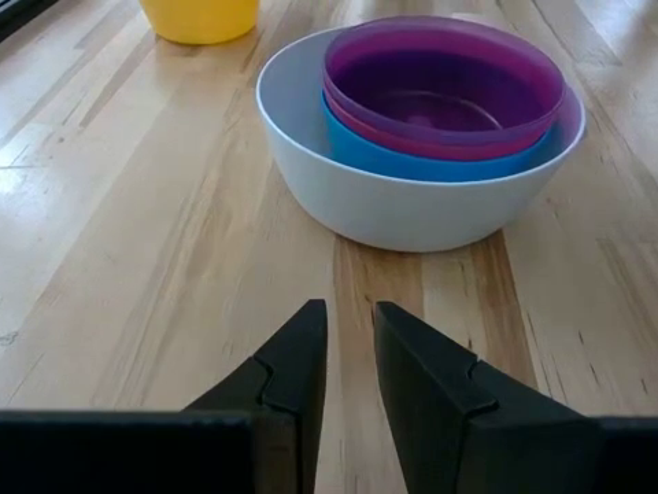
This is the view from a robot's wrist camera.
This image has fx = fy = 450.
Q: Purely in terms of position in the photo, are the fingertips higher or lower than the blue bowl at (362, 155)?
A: lower
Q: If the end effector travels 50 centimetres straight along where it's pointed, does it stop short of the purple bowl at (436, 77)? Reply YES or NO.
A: NO
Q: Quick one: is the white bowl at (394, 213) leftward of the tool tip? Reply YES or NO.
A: NO
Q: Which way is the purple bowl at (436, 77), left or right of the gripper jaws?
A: right
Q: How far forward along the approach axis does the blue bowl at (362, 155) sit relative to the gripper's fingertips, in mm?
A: 109 millimetres
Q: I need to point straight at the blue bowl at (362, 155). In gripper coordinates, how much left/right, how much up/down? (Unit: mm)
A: 12 millimetres right, 27 millimetres up
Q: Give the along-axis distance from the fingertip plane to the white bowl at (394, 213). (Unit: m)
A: 0.087 metres
